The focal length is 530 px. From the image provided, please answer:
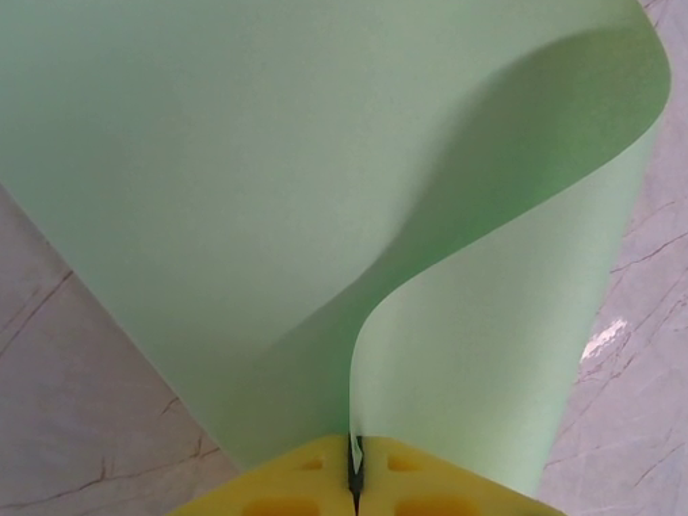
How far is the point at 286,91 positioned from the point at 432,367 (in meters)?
0.06

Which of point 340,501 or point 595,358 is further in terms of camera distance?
point 595,358

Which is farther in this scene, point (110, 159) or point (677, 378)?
point (677, 378)

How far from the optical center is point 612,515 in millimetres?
133

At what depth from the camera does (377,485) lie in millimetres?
71

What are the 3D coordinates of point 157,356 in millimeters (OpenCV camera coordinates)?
(-29, 15, 83)

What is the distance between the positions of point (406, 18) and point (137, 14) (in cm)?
4.0

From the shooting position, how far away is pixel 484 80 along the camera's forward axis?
0.09 metres

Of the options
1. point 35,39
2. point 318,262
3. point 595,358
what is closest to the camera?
point 35,39

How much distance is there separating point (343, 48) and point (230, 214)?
31 mm

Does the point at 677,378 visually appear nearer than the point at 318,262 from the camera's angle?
No

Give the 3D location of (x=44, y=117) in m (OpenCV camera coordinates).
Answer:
(-0.039, -0.018, 0.070)

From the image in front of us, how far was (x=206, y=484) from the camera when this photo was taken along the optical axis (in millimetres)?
91

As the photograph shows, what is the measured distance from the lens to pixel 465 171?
9.3 centimetres

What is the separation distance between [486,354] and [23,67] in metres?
0.09

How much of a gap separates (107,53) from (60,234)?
2.5cm

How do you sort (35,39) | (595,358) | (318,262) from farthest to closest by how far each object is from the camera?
(595,358) → (318,262) → (35,39)

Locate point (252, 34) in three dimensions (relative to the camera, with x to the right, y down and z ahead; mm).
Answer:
(-13, -32, 77)

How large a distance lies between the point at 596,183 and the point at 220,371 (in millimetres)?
77

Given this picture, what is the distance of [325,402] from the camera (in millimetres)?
93

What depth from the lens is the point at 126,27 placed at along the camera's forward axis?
0.231 ft

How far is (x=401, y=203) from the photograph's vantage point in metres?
0.09

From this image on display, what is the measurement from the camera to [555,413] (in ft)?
0.38
